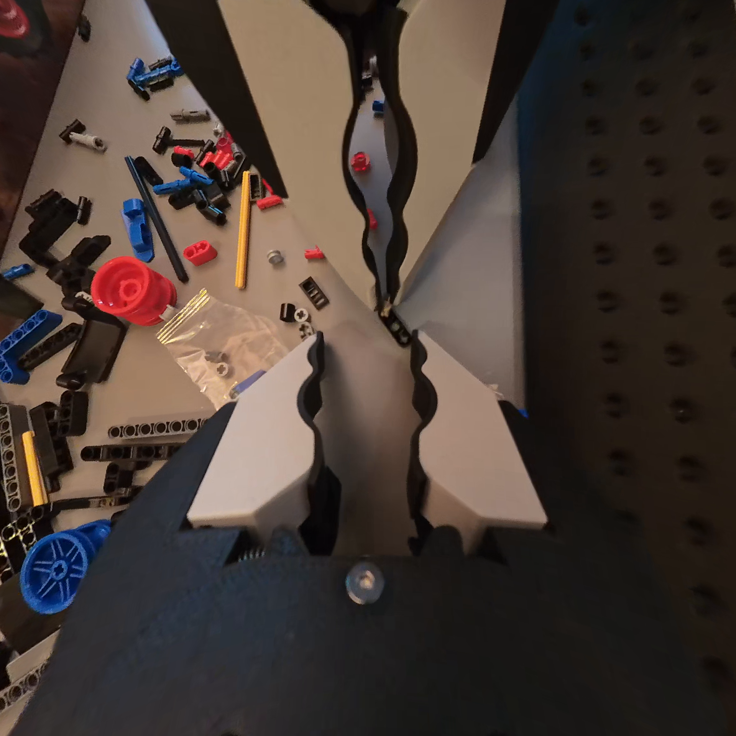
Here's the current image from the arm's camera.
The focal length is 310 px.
Prompt: What's the camera depth reading for the red wheel hub at pixel (127, 290)?
Response: 161 millimeters, roughly.

Prompt: At what distance from the camera does the grey table at pixel (223, 275) appear?
Response: Looks like 171 millimeters.

Prompt: Depth of the blue wheel at pixel (55, 565) from the viewer?
Response: Somewhere near 131 millimeters.

Prompt: Depth to the beam at pixel (398, 330), please.
Response: That's 151 millimeters.

Prompt: Distance between the yellow axle at pixel (243, 231) and the red wheel hub at pixel (127, 290) please
Response: They're about 68 millimeters apart.

Prompt: How long would a straight line from the beam at pixel (398, 330) to the blue wheel at pixel (55, 565) be?
Response: 181 millimeters

Prompt: Is the spot at (1, 554) further back in the scene than the spot at (578, 670)?
Response: Yes

Prompt: What is the distance between the grey table at pixel (223, 275) and the spot at (578, 670), measured point to point?
Response: approx 193 millimeters

